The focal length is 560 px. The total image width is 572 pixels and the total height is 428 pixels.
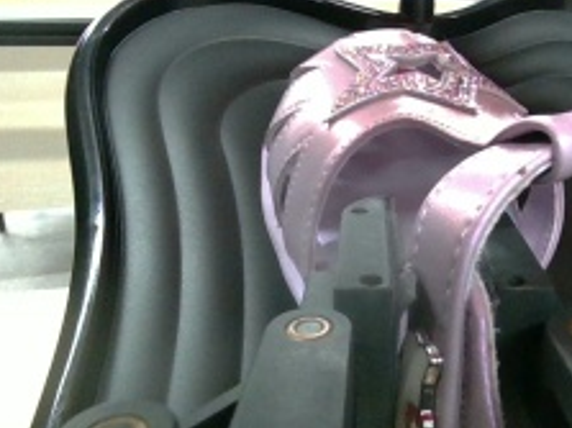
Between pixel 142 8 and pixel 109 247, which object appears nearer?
pixel 109 247

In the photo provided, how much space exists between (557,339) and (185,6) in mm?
225

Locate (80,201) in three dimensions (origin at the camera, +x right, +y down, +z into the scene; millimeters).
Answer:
(-67, -4, 195)

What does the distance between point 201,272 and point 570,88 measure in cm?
18.6

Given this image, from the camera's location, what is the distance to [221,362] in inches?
6.59

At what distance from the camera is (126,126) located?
21.7 cm

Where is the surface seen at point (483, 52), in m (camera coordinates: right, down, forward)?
(0.093, -0.076, 0.251)

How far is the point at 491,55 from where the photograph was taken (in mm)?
250

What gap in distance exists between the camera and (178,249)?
0.189 m

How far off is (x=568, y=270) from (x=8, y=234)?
1783mm

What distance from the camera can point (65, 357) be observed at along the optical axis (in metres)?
0.165

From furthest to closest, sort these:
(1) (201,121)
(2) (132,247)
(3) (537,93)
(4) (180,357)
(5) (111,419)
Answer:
(3) (537,93), (1) (201,121), (2) (132,247), (4) (180,357), (5) (111,419)

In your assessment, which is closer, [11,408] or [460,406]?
[460,406]

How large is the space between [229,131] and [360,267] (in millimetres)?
142

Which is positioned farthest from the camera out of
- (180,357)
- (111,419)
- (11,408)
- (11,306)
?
(11,306)

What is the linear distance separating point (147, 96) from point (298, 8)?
0.259 feet

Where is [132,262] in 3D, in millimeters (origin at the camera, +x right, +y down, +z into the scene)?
(-48, 15, 185)

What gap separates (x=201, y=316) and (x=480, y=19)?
189 millimetres

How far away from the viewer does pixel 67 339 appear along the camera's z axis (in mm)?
168

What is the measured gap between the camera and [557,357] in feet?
0.215

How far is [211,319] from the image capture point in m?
0.175

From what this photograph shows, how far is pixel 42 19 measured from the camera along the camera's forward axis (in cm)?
101.7

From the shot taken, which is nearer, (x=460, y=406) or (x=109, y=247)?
(x=460, y=406)
